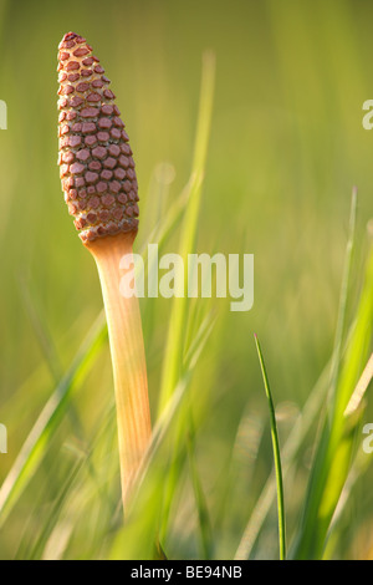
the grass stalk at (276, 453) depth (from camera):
210mm
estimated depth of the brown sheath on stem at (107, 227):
216mm
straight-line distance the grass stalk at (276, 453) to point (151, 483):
28mm
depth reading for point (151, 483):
197mm
